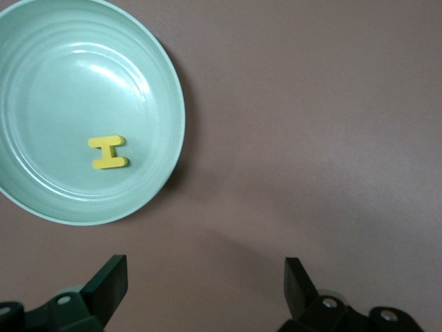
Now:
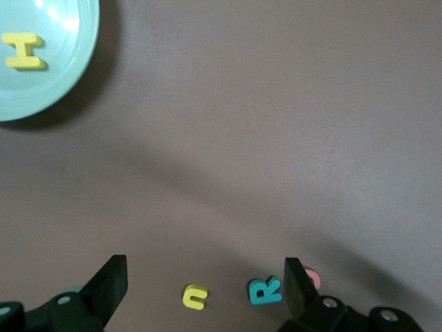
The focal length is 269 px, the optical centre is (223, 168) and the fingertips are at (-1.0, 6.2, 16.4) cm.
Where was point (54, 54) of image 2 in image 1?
[136, 150]
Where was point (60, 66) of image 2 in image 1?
[142, 160]
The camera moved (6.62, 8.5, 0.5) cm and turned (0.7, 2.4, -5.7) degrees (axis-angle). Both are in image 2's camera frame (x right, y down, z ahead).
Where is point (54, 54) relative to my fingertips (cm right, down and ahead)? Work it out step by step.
In image 1: (136, 150)
Lens distortion: small
Without the rotation = (136, 150) rotated by (-0.7, -2.4, 5.7) degrees = (126, 144)
Shift in y = 144 - 54 = 90 px
Pixels from centre = 144 - 168 = -24 px
Depth = (focal length * move down - pixels from centre * move ahead) / shift = (269 * 8.5 - (-24) * 0.5) / 90 = (2286.5 - (-12)) / 90 = 2298.5 / 90 = 25.5 cm
Right of the camera: about -16.1 cm
Down from the camera: about -11.1 cm
From the fingertips = (right, down, depth) - fingertips = (-16.1, -11.1, 25.5) - (-1.0, 6.2, 16.4) = (-15.1, -17.3, 9.1) cm
Would closing now pinch that exact spot? no
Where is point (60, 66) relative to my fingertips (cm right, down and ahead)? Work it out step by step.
In image 1: (142, 160)
Lens distortion: small
Without the rotation = (142, 160) rotated by (-0.7, -2.4, 5.7) degrees = (131, 155)
Shift in y = 155 - 66 = 89 px
Pixels from centre = 155 - 168 = -13 px
Depth = (focal length * move down - pixels from centre * move ahead) / shift = (269 * 8.5 - (-13) * 0.5) / 89 = (2286.5 - (-6.5)) / 89 = 2293 / 89 = 25.8 cm
Right of the camera: about -15.8 cm
Down from the camera: about -10.0 cm
From the fingertips = (right, down, depth) - fingertips = (-15.8, -10.0, 25.8) - (-1.0, 6.2, 16.4) = (-14.8, -16.2, 9.4) cm
Would closing now pinch that exact spot? no
